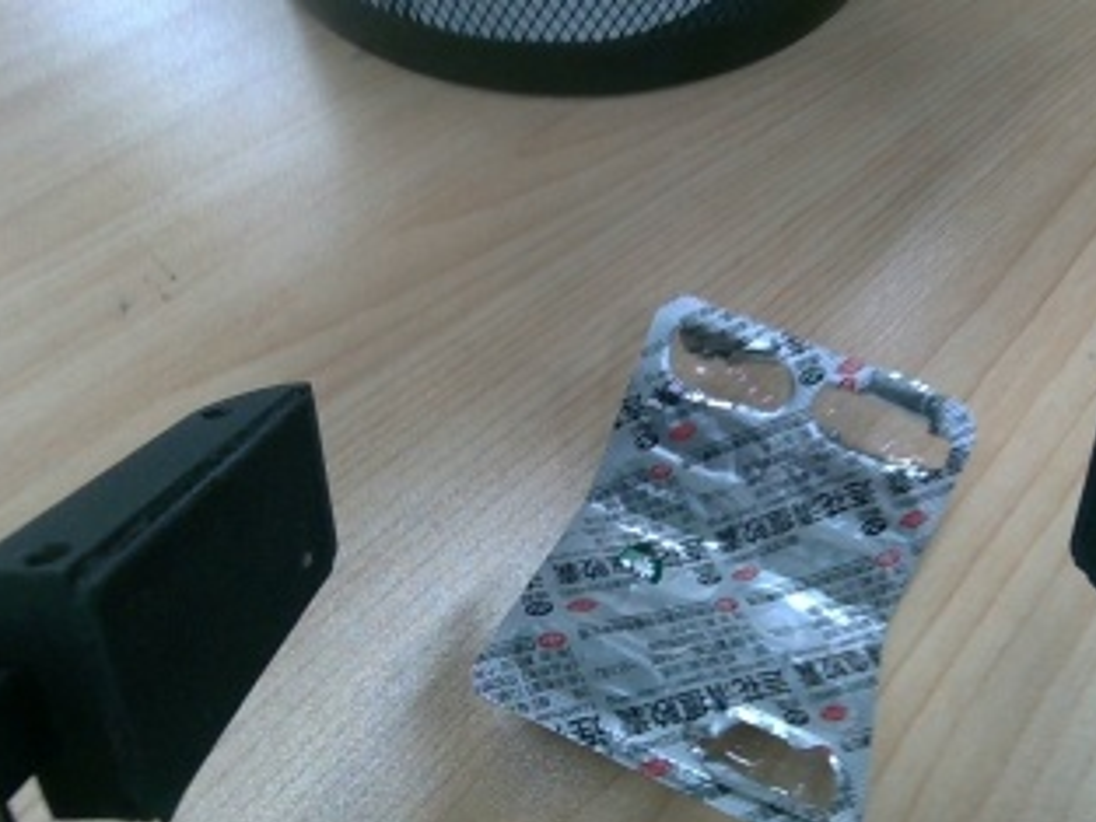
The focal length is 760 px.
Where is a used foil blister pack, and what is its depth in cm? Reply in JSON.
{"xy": [684, 648], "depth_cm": 11.7}
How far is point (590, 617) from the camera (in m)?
0.12
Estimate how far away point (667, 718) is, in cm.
10.6
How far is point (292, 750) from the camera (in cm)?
12.3
